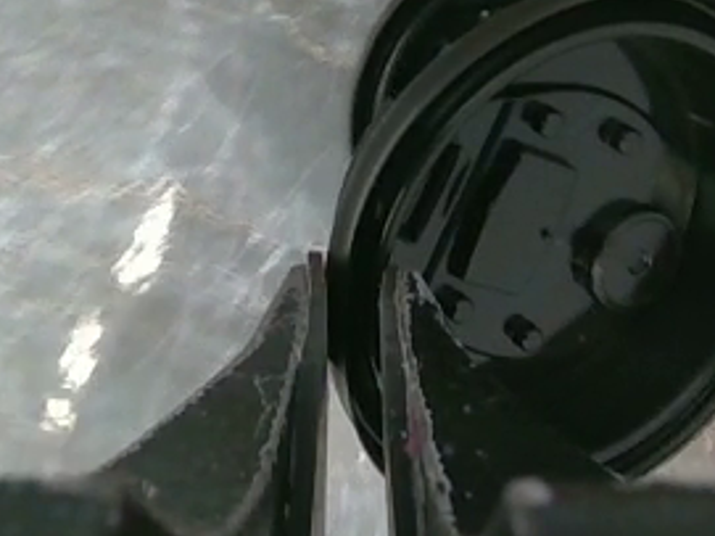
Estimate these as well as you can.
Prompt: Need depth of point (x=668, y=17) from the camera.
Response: around 14.8 centimetres

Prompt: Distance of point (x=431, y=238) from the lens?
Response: around 16.2 centimetres

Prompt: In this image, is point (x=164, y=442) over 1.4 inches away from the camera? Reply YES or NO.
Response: YES

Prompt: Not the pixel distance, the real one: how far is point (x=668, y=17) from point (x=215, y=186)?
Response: around 13.4 centimetres

